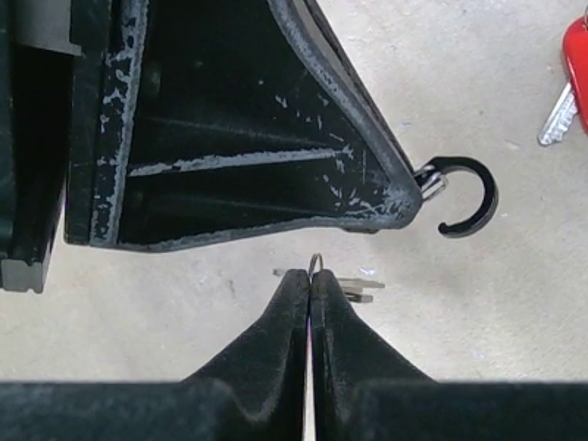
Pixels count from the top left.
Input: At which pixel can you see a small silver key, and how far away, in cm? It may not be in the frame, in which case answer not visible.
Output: (365, 284), 24 centimeters
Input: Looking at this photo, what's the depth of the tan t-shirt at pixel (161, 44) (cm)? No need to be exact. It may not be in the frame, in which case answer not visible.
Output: not visible
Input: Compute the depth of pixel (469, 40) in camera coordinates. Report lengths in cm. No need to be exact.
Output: About 23 centimeters.
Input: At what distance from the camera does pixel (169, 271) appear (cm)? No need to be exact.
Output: About 27 centimeters.
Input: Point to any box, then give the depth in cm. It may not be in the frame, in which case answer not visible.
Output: not visible
